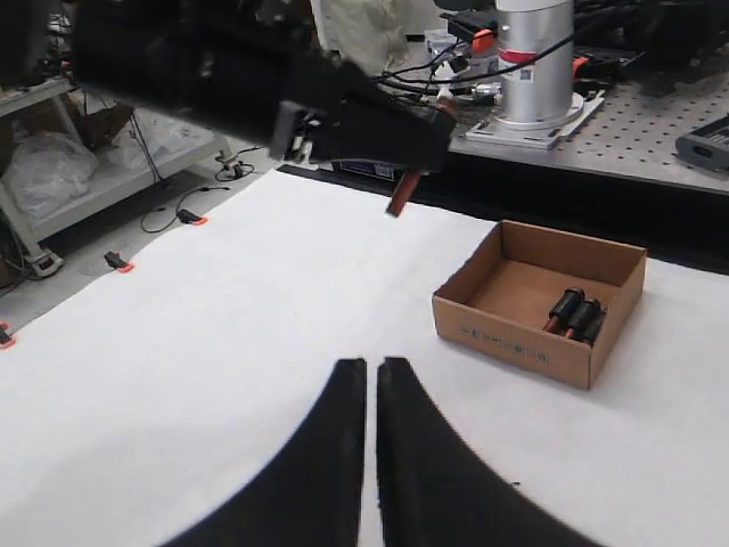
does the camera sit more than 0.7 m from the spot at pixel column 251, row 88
No

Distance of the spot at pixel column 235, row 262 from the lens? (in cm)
The spot at pixel column 235, row 262 sits about 73.4 cm away.

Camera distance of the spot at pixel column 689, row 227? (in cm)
It's about 60.6 cm away.

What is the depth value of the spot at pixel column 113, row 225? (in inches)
It's 99.0 in away.

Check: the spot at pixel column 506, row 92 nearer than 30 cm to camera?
No

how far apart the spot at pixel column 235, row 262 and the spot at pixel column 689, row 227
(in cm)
53.9 cm or so.

